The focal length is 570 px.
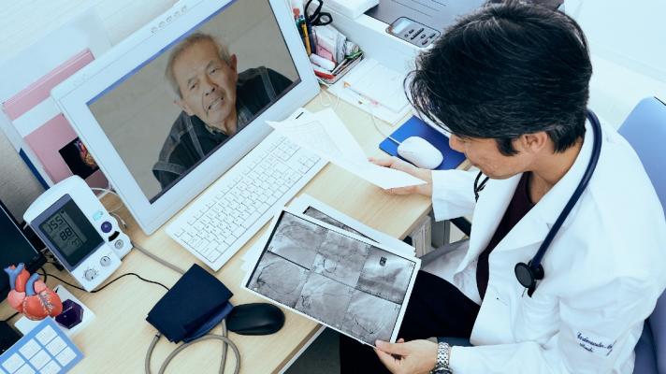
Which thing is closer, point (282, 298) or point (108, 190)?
point (282, 298)

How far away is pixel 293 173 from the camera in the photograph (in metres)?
1.36

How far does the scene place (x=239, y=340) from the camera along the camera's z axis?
1.14 metres

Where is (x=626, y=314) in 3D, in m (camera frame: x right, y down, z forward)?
(0.50, 0.22, 0.98)

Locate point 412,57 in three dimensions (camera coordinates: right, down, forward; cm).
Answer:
(21, -33, 146)

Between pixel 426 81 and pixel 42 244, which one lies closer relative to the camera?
pixel 426 81

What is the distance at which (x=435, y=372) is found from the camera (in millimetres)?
1184

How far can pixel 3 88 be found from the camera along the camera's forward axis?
1090mm

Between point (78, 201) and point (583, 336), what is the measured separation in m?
1.01

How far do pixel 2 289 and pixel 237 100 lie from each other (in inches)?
25.2

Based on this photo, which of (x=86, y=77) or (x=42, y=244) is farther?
(x=42, y=244)

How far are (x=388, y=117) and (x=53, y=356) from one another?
3.04 feet

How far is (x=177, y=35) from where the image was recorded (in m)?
1.16

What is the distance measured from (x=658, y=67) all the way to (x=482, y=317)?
4.99 ft

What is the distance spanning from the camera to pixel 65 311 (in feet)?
3.83

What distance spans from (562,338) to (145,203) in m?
0.91

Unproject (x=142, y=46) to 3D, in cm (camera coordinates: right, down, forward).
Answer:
(-37, -28, 111)

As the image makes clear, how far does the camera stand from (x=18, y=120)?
1110mm

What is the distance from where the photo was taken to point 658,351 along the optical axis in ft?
3.62

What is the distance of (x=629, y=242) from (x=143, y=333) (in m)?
0.94

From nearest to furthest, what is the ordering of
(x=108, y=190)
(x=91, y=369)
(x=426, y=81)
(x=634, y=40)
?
(x=426, y=81)
(x=91, y=369)
(x=108, y=190)
(x=634, y=40)

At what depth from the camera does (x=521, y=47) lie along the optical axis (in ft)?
2.81

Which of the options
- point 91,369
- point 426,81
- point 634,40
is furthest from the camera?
point 634,40
